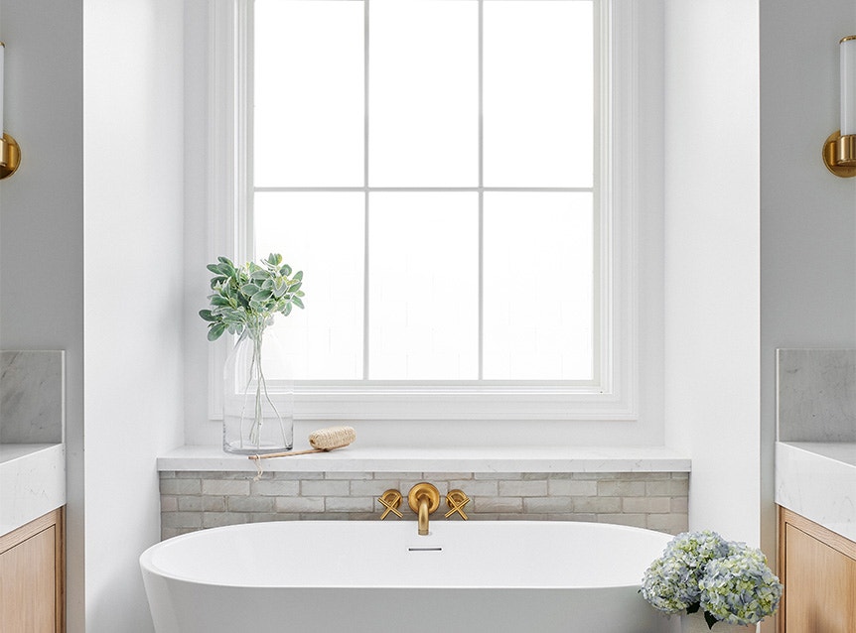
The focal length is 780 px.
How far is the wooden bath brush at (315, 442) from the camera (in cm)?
241.8
